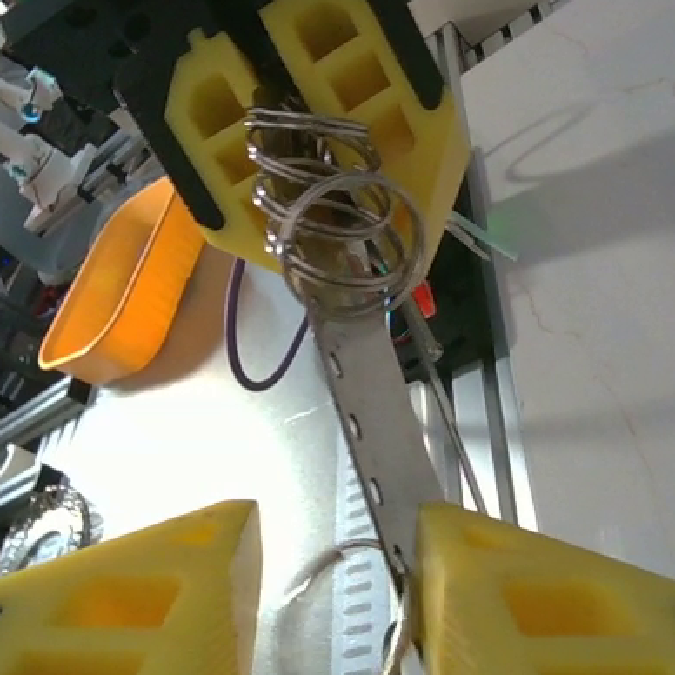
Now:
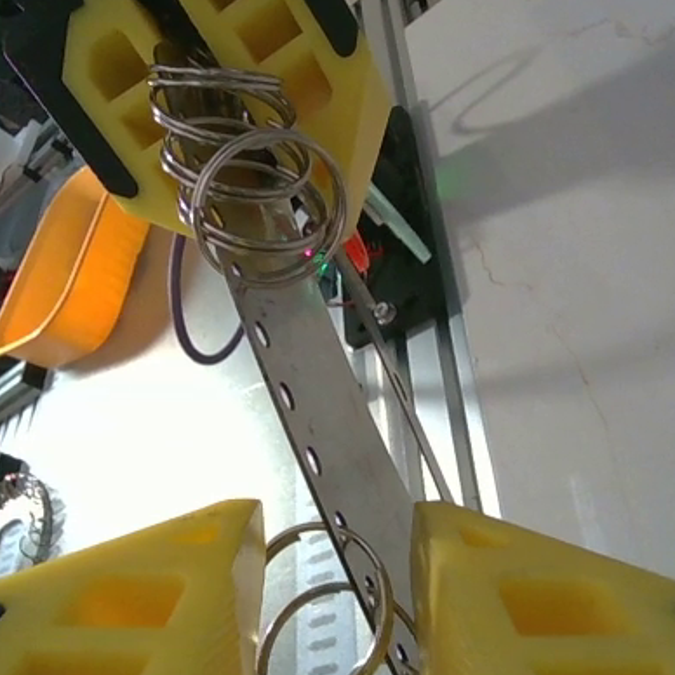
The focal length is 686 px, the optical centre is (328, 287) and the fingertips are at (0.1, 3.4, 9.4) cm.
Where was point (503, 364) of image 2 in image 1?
[549, 409]
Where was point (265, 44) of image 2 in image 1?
[355, 94]
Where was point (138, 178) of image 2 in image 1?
[225, 211]
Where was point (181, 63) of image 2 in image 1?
[276, 107]
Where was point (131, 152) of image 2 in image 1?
[221, 186]
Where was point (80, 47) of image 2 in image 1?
[184, 88]
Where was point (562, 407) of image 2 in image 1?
[607, 456]
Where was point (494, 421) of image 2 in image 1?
[538, 466]
